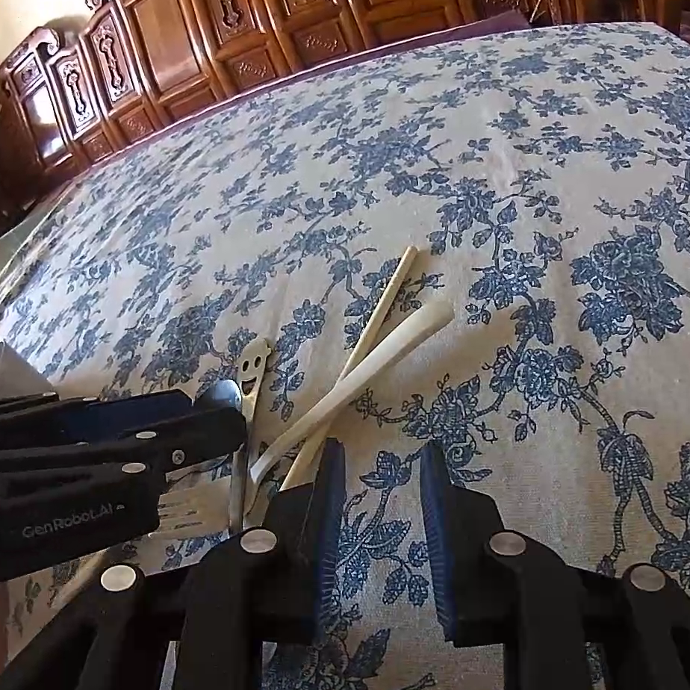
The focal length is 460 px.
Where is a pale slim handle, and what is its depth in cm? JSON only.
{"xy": [431, 318], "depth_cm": 19.5}
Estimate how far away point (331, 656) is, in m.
0.121
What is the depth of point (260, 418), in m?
0.194
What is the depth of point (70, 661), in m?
0.046
